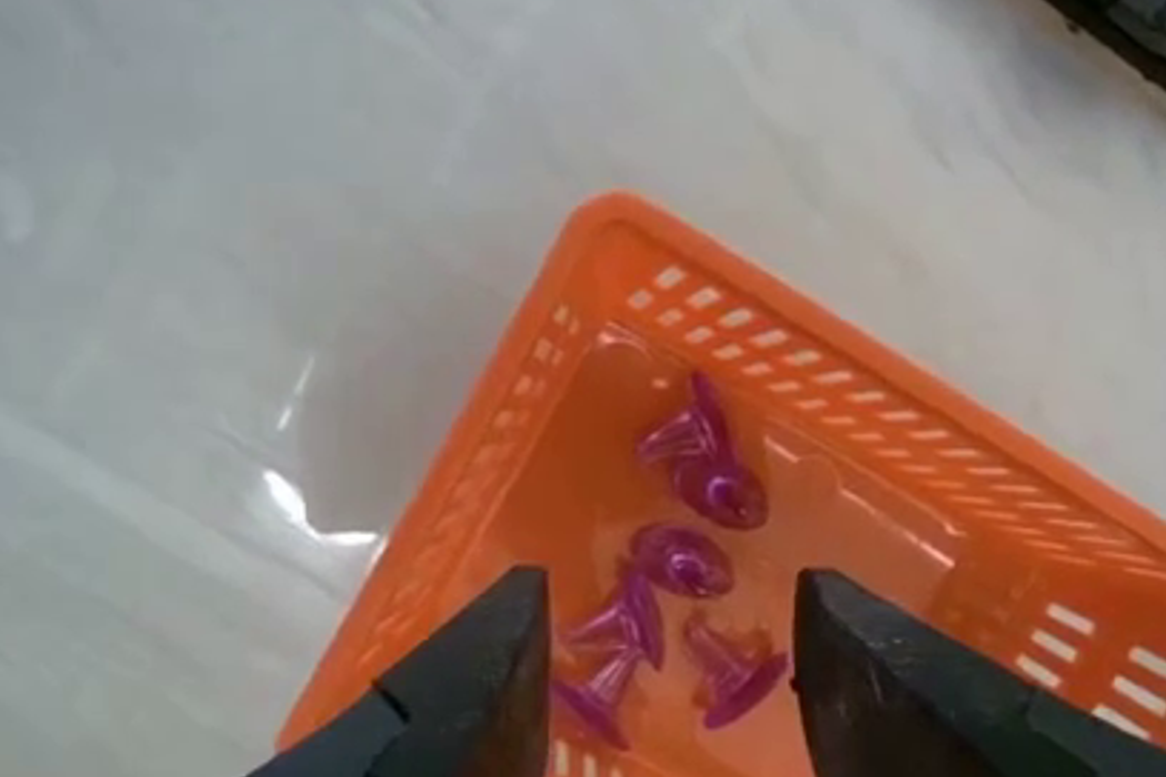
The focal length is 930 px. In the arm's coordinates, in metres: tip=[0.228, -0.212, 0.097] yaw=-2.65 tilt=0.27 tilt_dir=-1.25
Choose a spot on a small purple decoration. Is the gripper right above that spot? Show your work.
Small purple decoration: pixel (684, 444)
Going straight down, the gripper lands at: (633, 503)
Offset right in the picture ≈ 0.012 m
Offset up in the picture ≈ 0.013 m
Picture right, in the arm's axes = (cos(yaw), sin(yaw)) = (cos(-2.65), sin(-2.65)) = (-0.882, -0.472)
Picture up, in the arm's axes = (-sin(yaw), cos(yaw)) = (0.472, -0.882)
Move = offset right · picture right + offset up · picture up = 0.012 · (-0.882, -0.472) + 0.013 · (0.472, -0.882) = (-0.004, -0.017) m
Goal = tip + move = (0.228, -0.212) + (-0.004, -0.017) = (0.224, -0.229) m
Distance to move = √((-0.004)² + (-0.017)²) = 0.017 m
Lined up (within 0.02 m)? 0.017 < 0.02, so yes
